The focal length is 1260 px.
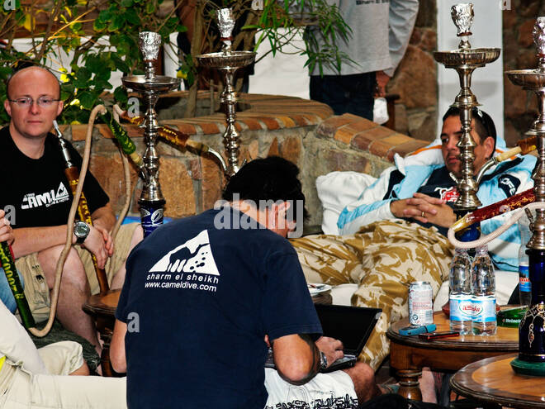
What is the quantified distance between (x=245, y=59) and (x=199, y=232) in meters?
1.83

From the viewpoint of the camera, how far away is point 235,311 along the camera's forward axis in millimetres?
3319

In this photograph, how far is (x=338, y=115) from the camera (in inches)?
281

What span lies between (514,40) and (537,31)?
6.71 meters

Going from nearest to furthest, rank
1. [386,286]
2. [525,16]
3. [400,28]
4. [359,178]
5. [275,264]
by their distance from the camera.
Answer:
[275,264] < [386,286] < [359,178] < [400,28] < [525,16]

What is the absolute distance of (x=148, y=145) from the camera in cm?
486

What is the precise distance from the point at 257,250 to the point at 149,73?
1.76m

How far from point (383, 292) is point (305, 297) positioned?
149cm

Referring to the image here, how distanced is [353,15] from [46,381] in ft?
12.9

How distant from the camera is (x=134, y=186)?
5.83m

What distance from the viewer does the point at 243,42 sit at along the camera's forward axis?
21.8 ft

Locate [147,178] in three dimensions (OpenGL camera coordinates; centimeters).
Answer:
(-48, 10, -483)

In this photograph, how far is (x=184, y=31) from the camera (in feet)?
22.1

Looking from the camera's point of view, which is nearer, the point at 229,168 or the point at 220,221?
the point at 220,221

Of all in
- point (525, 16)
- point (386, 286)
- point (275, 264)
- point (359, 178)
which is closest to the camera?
point (275, 264)

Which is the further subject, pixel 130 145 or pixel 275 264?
pixel 130 145

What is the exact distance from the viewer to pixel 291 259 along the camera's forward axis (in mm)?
3332

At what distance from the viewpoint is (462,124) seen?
4589 mm

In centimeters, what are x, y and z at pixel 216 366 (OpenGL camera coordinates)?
(-15, -43, -334)

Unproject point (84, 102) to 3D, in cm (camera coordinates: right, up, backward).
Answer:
(-91, 49, -610)

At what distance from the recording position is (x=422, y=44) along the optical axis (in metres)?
8.55

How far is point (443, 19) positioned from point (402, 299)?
157 inches
